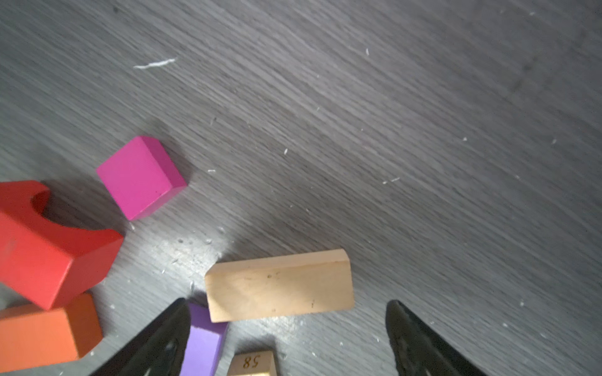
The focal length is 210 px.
If the next step is grabbing the purple cube seen at (203, 342), which way, right or left in the camera image, should the gripper head?
Answer: Left.
Scanning the photo from its right edge to its left, does the centre come before or after the purple cube seen at (203, 342)?
Answer: Before.
